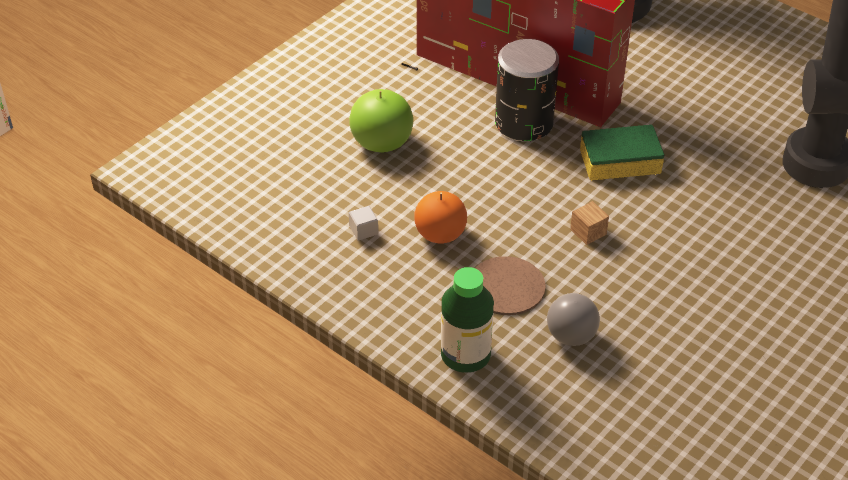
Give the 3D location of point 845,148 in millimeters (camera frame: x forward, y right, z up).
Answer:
(1640, 509, 111)

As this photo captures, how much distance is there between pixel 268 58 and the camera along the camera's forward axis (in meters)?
1.82

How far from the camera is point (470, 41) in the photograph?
5.738ft

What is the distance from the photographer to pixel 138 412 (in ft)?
7.63

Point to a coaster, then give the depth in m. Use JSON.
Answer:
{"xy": [512, 284], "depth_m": 1.527}

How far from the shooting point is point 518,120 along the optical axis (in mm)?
1672

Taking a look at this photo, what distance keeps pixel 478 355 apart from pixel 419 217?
201 millimetres

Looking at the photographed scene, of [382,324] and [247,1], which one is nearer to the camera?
[382,324]

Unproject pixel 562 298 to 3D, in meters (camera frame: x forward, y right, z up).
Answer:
(1.448, 0.148, -0.062)

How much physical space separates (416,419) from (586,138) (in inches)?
32.12

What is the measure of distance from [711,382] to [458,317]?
28.3 centimetres

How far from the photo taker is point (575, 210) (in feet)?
5.16

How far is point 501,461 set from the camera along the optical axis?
54.87 inches

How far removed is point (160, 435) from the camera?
2293 mm

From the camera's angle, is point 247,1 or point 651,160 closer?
point 651,160

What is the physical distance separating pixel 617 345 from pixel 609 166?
0.861ft

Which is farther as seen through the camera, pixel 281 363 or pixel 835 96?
pixel 281 363

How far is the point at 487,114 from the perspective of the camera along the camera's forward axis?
1737mm

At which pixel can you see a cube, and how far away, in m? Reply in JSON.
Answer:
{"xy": [589, 222], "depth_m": 1.558}
